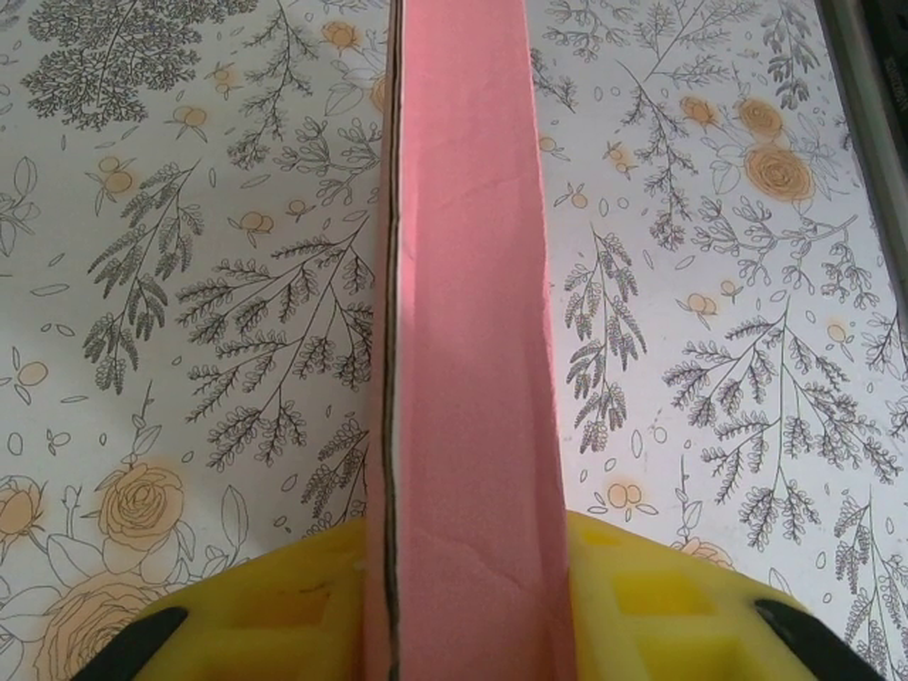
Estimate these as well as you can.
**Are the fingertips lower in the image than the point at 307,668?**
No.

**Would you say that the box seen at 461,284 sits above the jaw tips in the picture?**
Yes.

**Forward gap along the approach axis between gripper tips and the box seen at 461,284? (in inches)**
Approximately 0.3 in.

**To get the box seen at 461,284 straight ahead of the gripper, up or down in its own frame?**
Up.

